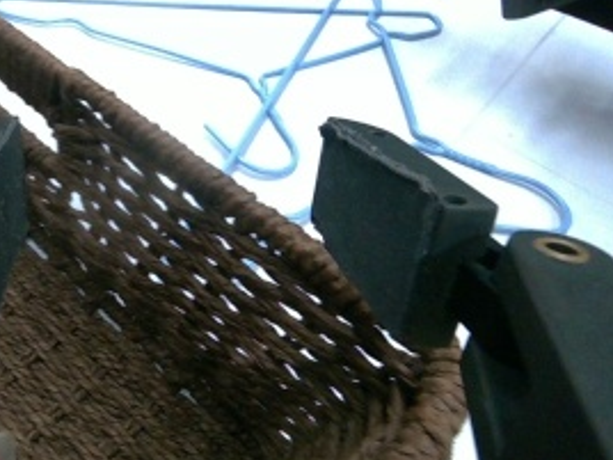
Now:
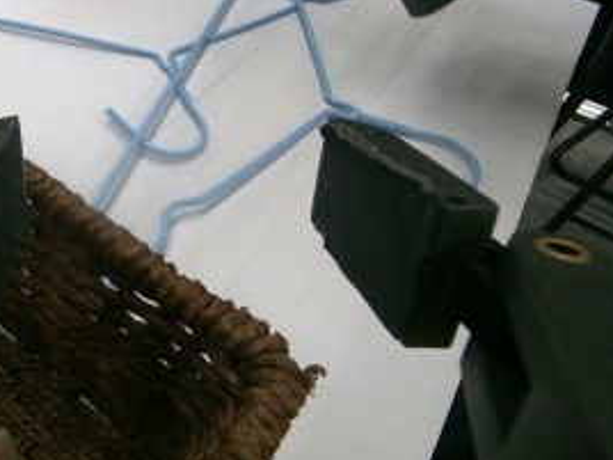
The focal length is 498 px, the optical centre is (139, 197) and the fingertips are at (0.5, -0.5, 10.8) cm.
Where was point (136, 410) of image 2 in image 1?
[251, 404]
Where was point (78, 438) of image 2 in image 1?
[183, 427]
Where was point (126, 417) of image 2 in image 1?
[233, 412]
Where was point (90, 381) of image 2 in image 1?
[202, 374]
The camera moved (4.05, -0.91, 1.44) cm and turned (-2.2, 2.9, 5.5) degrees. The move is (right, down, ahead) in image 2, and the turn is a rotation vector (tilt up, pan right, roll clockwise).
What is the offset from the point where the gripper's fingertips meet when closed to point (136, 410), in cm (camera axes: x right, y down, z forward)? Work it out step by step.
Same point in image 1: (251, 404)
Lens distortion: small
Without the rotation = (251, 404) rotated by (2.2, -2.9, -5.5) degrees = (241, 370)
Parallax in x = 241 - 136 = 105 px
Pixels from centre = 241 - 139 = 102 px
Depth = (focal length · move right - pixels from centre · move ahead) / parallax = (498 · 4.05 - 102 · 1.44) / 105 = (2016.9 - 146.88) / 105 = 1870.02 / 105 = 17.8 cm
Right of the camera = (x - centre x) · depth / focal length = (136 - 139) · 17.8 / 498 = -0.1 cm
Down from the camera = (y - centre y) · depth / focal length = (410 - 197) · 17.8 / 498 = 7.6 cm
Offset = (right, down, depth) - fingertips = (-0.1, 7.6, 17.8) - (0.5, -0.5, 10.8) = (-0.6, 8.1, 7.0) cm
Is that point where the fingertips would close? no
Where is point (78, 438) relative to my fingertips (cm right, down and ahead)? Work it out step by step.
Same point in image 1: (183, 427)
Lens distortion: small
Without the rotation = (183, 427) rotated by (2.2, -2.9, -5.5) degrees = (178, 399)
Parallax in x = 178 - 78 = 100 px
Pixels from centre = 178 - 139 = 39 px
Depth = (focal length · move right - pixels from centre · move ahead) / parallax = (498 · 4.05 - 39 · 1.44) / 100 = (2016.9 - 56.16) / 100 = 1960.74 / 100 = 19.6 cm
Right of the camera = (x - centre x) · depth / focal length = (78 - 139) · 19.6 / 498 = -2.4 cm
Down from the camera = (y - centre y) · depth / focal length = (438 - 197) · 19.6 / 498 = 9.5 cm
Offset = (right, down, depth) - fingertips = (-2.4, 9.5, 19.6) - (0.5, -0.5, 10.8) = (-2.9, 10.0, 8.8) cm
Is that point where the fingertips would close? no
